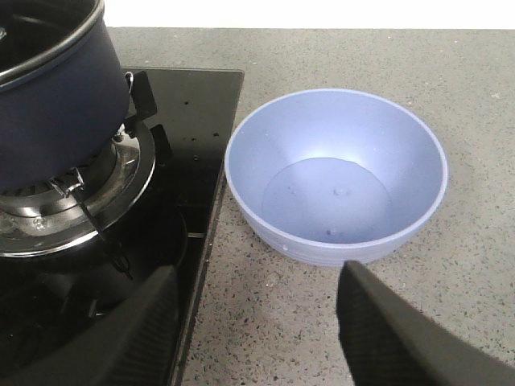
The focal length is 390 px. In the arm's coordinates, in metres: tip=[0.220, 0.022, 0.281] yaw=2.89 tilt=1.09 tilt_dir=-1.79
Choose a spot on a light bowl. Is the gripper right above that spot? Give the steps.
Light bowl: pixel (336, 173)
Spot straight below the gripper: below the image
Offset right in the image ≈ 0.057 m
Offset up in the image ≈ 0.179 m
Image right, in the arm's axes = (cos(yaw), sin(yaw)) = (cos(2.89), sin(2.89)) = (-0.969, 0.249)
Image up, in the arm's axes = (-sin(yaw), cos(yaw)) = (-0.249, -0.969)
Move = offset right × image right + offset up × image up = 0.057 × (-0.969, 0.249) + 0.179 × (-0.249, -0.969) = (-0.100, -0.159) m
Target = tip + move = (0.220, 0.022) + (-0.100, -0.159) = (0.120, -0.137) m
Distance to move = √((-0.100)² + (-0.159)²) = 0.188 m
Lined up (within 0.02 m)? 0.188 ≥ 0.02, so no
